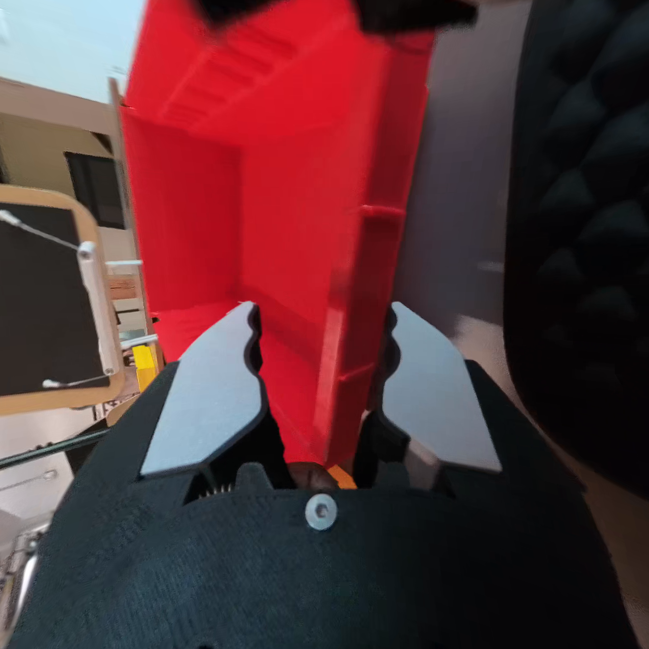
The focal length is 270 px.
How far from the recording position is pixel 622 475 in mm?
83

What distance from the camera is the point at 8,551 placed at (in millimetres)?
4076

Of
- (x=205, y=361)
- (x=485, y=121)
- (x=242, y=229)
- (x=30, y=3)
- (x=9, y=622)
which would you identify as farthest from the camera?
(x=30, y=3)

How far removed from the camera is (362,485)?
0.674 feet

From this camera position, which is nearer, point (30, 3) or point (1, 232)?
point (1, 232)

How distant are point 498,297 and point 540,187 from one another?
0.147 feet

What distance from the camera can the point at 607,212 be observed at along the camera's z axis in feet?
0.243

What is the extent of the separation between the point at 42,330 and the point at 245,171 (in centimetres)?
38.9

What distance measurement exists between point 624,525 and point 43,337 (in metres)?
0.611

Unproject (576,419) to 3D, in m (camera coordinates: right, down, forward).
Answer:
(0.082, 0.031, 0.089)

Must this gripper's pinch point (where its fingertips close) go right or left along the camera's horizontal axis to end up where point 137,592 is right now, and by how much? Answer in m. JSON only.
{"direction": "left", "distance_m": 0.027}

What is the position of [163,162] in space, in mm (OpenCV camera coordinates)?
(-161, -162, 273)

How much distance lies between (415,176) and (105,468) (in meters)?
0.163

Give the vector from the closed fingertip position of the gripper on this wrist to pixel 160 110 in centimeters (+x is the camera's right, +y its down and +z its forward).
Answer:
(-13.3, -16.4, 7.7)

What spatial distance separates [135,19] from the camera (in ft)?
10.315

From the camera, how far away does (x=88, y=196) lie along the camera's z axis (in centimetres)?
185.2

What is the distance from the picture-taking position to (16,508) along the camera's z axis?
4008mm

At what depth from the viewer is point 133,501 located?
0.179 feet

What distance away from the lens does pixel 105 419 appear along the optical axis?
1.654 meters

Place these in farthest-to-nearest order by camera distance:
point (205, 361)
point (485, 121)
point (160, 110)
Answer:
point (160, 110)
point (485, 121)
point (205, 361)

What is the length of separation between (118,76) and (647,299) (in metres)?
4.968

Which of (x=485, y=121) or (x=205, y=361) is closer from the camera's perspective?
(x=205, y=361)

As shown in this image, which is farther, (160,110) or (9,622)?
(9,622)

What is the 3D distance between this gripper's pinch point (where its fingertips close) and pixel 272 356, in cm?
12.6

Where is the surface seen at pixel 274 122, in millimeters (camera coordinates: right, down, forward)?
(-37, -147, 199)

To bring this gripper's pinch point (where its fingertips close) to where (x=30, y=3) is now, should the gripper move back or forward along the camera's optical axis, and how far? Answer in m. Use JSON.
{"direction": "forward", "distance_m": 2.560}

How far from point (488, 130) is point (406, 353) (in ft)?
0.321
